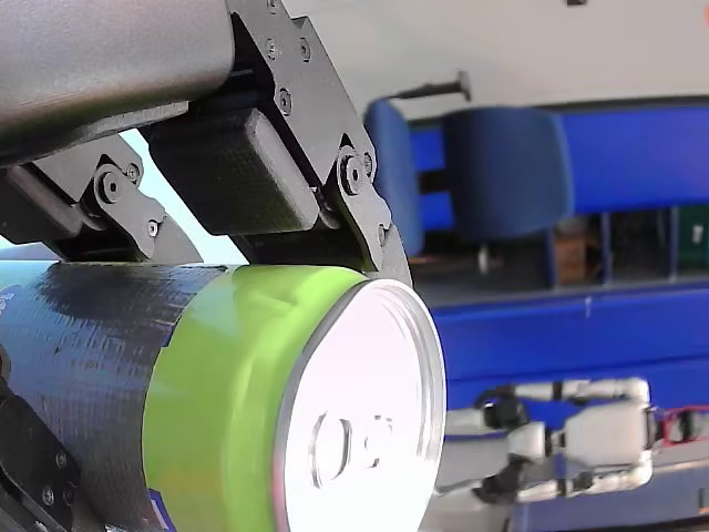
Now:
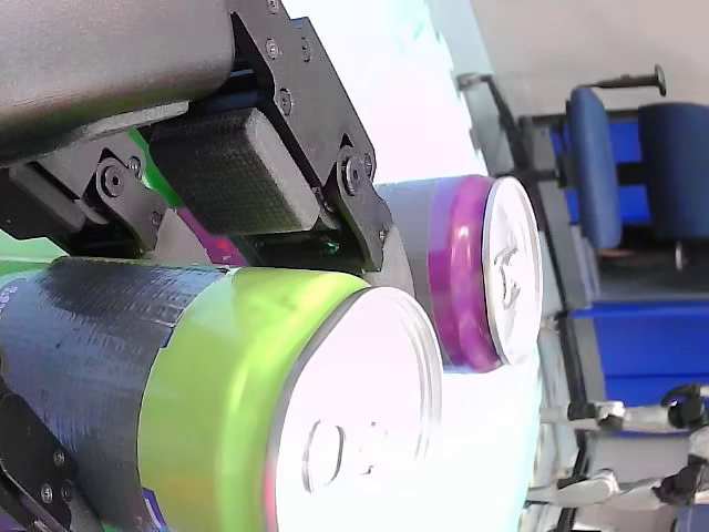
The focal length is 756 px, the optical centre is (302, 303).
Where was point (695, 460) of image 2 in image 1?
[517, 459]
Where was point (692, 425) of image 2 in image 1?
[510, 424]
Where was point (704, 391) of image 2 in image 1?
[518, 391]
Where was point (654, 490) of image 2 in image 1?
[474, 491]
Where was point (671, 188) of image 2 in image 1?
[476, 193]
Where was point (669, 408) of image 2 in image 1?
[484, 409]
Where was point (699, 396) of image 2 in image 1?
[514, 395]
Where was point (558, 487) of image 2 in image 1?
hidden
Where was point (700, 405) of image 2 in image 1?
[517, 404]
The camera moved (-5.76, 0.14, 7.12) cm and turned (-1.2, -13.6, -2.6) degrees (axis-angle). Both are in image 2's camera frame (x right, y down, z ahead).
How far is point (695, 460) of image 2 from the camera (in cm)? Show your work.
Match in image 1: (517, 459)
Lens distortion: too large to triangulate
Estimated depth ≈ 194.8 cm
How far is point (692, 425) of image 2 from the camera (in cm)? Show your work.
Match in image 1: (510, 424)
Lens distortion: too large to triangulate
Estimated depth ≈ 202.6 cm
